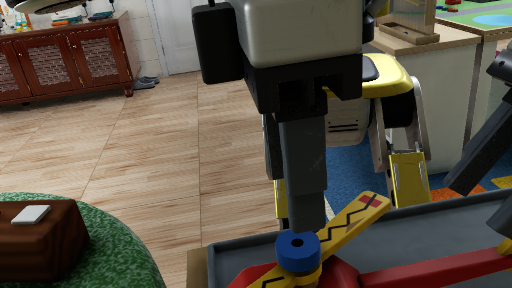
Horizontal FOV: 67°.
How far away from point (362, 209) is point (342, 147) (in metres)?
1.852

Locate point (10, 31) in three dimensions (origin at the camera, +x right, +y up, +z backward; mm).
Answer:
(-1937, 888, -3076)

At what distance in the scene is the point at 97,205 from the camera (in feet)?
6.267

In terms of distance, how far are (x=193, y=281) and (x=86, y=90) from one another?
3.214 meters

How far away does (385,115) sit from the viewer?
829 mm

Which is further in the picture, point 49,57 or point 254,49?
point 49,57

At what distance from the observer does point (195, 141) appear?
2434 millimetres

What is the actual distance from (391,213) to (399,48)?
3.968 feet

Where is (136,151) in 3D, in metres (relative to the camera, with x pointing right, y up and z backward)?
(-0.737, -0.046, -2.405)

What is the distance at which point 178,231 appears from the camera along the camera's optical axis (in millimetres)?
1655

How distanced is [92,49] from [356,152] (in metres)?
2.291

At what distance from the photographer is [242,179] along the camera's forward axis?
77.46 inches

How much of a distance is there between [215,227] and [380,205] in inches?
54.56

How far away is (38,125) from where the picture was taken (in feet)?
9.938

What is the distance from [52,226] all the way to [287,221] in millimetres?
495

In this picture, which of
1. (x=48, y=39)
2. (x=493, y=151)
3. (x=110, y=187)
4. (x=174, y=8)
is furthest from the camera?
(x=174, y=8)

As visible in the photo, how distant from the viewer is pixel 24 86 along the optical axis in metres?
3.196

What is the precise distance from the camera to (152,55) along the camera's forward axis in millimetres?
3752

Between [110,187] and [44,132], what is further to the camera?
[44,132]

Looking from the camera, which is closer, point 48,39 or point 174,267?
point 174,267

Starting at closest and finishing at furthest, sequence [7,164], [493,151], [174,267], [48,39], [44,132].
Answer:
[493,151] < [174,267] < [7,164] < [44,132] < [48,39]

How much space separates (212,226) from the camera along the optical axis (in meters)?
1.658

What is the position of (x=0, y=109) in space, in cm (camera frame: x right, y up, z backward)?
(-230.8, 31.2, -352.2)
